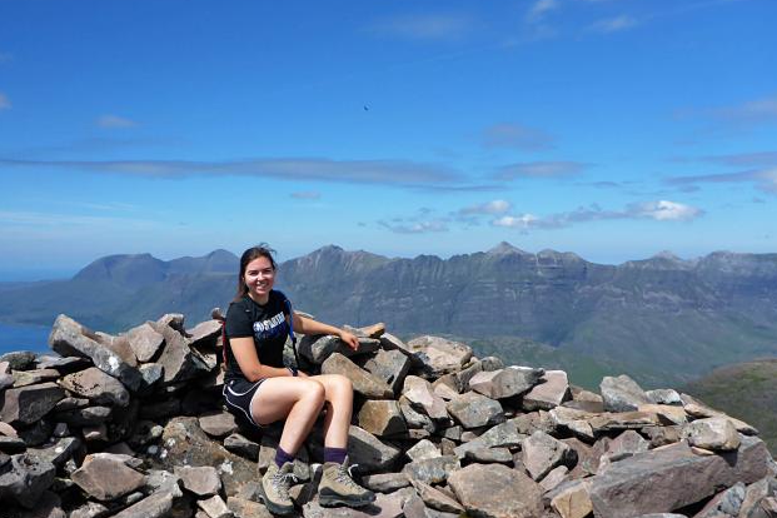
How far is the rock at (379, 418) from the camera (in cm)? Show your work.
Edges: (357, 422), (405, 422)
Physical size ≈ 21.0 cm
Size in pixels = 405 - 357 = 48 px
Focal length ≈ 810 px
Distance = focal length · physical size / size in pixels = 810 · 21.0 / 48 = 354.4 cm
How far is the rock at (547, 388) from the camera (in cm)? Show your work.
Edges: (563, 370), (528, 410)
Physical size ≈ 25.8 cm
Size in pixels = √((563 - 528)² + (410 - 370)²) = 53 px
Distance = focal length · physical size / size in pixels = 810 · 25.8 / 53 = 394.3 cm
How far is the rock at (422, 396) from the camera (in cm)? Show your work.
Edges: (404, 381), (449, 416)
Physical size ≈ 26.1 cm
Size in pixels = √((449 - 404)² + (416 - 381)²) = 57 px
Distance = focal length · physical size / size in pixels = 810 · 26.1 / 57 = 370.9 cm
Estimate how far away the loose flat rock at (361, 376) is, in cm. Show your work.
Edges: (324, 360), (393, 398)
Physical size ≈ 37.6 cm
Size in pixels = √((393 - 324)² + (398 - 360)²) = 79 px
Distance = focal length · physical size / size in pixels = 810 · 37.6 / 79 = 385.5 cm
